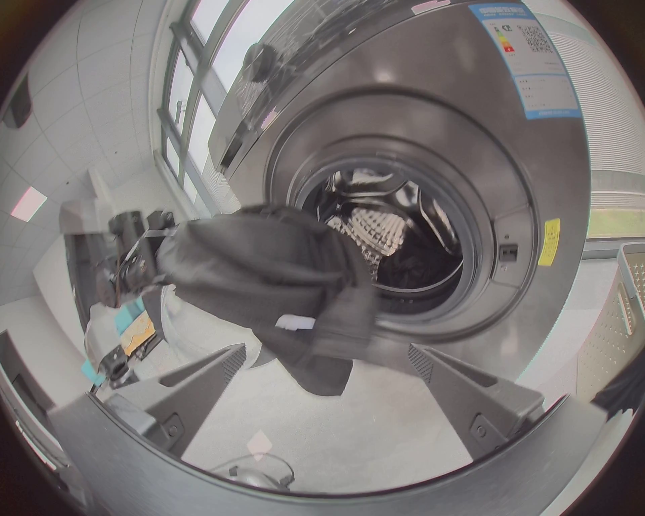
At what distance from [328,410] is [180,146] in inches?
125.37

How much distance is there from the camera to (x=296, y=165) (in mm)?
246

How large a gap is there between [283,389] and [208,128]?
2.155 meters

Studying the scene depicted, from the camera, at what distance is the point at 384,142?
6.22 inches

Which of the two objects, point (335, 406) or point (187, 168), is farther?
point (187, 168)

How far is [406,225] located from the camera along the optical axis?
19.47 inches

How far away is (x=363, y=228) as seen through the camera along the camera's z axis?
2.034ft

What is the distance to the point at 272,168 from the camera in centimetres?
26.9

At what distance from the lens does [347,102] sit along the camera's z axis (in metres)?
0.145

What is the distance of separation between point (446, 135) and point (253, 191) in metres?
0.337

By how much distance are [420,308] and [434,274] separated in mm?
121

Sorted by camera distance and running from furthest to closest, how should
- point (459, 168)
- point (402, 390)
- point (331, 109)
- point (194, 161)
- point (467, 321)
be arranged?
point (194, 161)
point (402, 390)
point (467, 321)
point (331, 109)
point (459, 168)

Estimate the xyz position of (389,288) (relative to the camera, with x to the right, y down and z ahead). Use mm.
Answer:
(158, 73, 396)

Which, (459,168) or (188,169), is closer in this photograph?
(459,168)

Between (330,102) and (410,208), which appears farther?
(410,208)

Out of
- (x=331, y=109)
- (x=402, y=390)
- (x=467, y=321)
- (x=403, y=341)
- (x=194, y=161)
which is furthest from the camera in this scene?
(x=194, y=161)

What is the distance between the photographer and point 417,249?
0.413 metres

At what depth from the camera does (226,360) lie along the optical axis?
0.240 feet

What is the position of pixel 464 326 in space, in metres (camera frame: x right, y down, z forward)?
(0.237, 0.115, 0.233)

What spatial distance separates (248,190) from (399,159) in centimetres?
30.6

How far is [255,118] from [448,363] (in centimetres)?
33.4

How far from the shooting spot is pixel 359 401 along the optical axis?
453 mm

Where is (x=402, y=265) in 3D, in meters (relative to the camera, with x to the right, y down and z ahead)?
(0.198, 0.018, 0.413)
